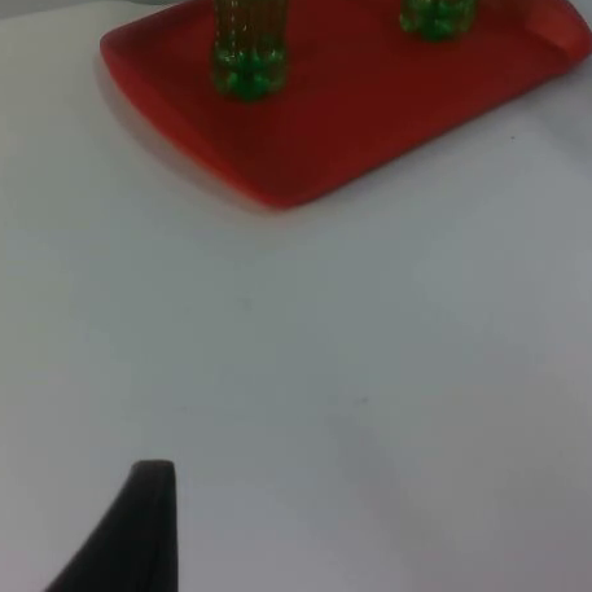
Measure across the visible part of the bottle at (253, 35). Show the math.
True size ≈ 5.2 cm
Endpoints: (215, 35), (284, 35)
Size in pixels = 284 - 215 = 69 px
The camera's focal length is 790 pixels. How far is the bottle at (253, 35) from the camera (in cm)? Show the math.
Distance from the camera = focal length · true size / size in pixels = 790 · 5.2 / 69 = 59.5 cm
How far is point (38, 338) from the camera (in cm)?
49.3
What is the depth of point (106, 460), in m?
0.439
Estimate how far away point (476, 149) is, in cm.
60.4
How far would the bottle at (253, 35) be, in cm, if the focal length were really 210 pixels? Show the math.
Distance from the camera = focal length · true size / size in pixels = 210 · 5.2 / 69 = 15.8 cm
